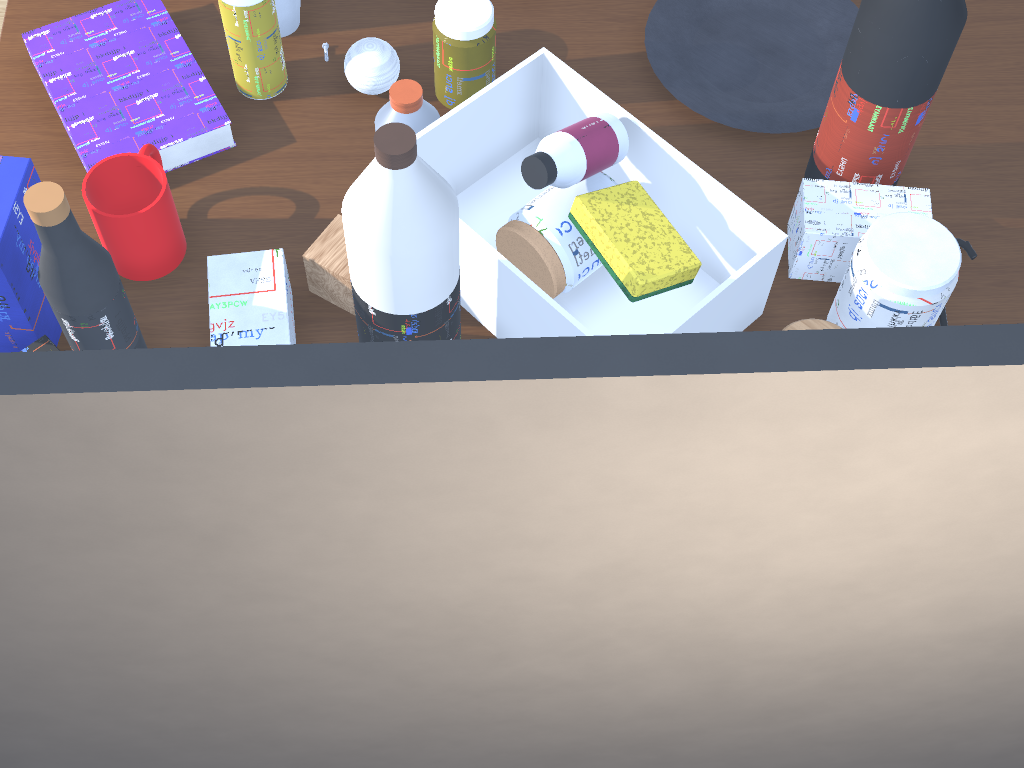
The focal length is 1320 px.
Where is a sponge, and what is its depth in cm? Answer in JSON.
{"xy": [634, 240], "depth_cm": 112.9}
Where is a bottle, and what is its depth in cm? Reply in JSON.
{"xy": [79, 277], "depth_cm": 104.5}
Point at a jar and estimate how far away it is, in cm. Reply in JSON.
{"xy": [463, 49], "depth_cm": 127.0}
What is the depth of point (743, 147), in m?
1.338
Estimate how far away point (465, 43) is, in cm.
126.7
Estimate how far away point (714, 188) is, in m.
1.160
